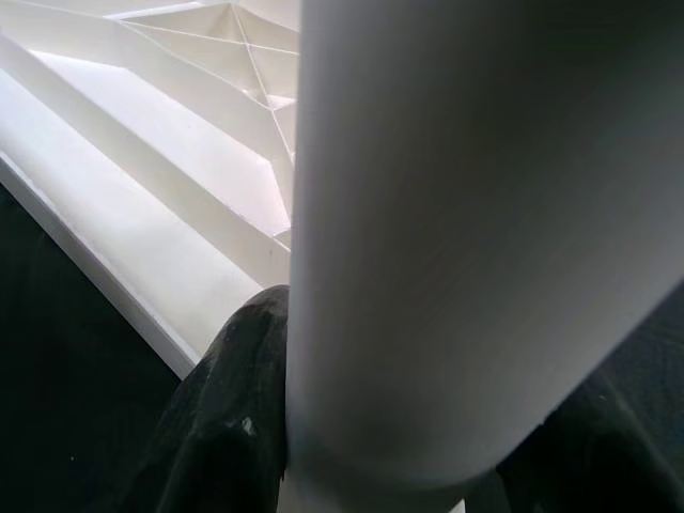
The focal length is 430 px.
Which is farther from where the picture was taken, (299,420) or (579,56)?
(299,420)

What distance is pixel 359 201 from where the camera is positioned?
0.182 ft

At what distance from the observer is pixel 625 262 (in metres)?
0.06

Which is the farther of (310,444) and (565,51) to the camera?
(310,444)

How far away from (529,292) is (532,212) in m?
0.01

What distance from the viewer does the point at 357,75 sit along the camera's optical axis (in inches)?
1.93

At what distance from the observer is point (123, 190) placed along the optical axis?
0.582 ft

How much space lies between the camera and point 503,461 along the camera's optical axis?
62mm

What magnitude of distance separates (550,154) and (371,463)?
4.6cm

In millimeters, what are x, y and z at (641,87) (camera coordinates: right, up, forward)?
(31, 17, 44)

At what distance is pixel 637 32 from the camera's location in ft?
0.14

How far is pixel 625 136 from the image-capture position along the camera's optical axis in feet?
0.15

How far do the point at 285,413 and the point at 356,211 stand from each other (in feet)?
0.10

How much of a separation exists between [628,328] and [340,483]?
0.05 m

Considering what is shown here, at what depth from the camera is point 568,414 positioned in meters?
0.06

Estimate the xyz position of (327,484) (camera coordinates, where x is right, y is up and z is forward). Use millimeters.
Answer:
(-2, -35, 65)

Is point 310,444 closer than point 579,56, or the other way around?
point 579,56

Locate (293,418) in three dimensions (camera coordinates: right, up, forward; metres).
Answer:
(-0.007, -0.025, 0.064)

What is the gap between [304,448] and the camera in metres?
0.06

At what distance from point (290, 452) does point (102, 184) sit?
15.4 centimetres
